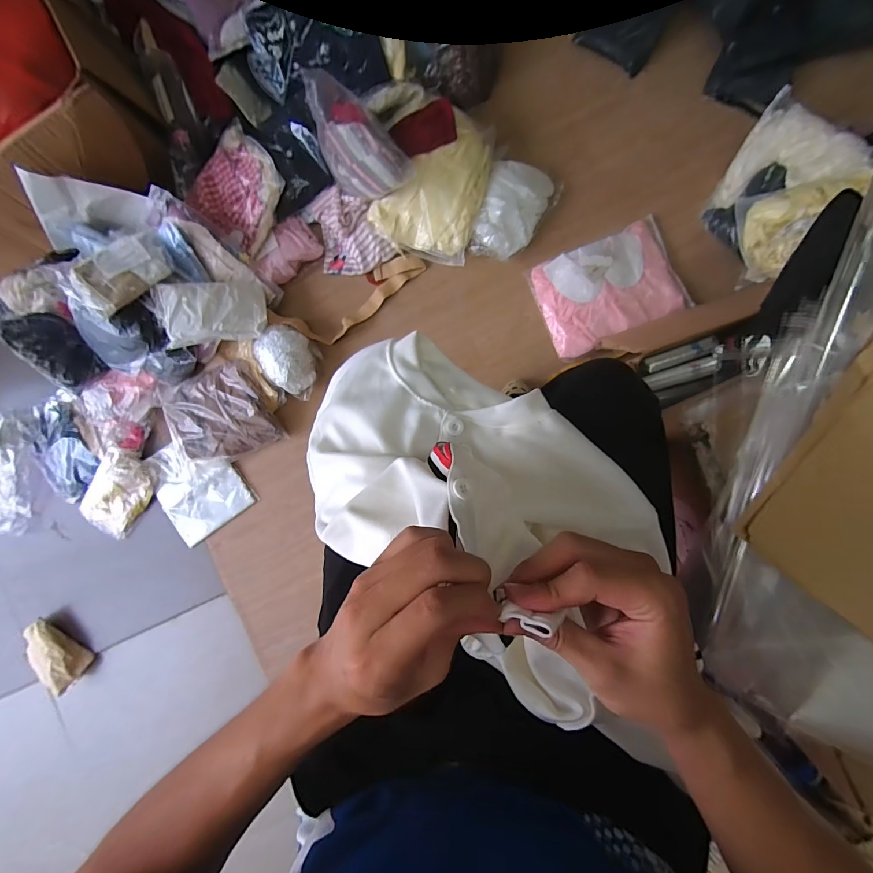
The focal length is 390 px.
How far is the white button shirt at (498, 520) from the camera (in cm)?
35.3
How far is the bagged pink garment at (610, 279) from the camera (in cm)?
92.5
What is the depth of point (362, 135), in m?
0.762
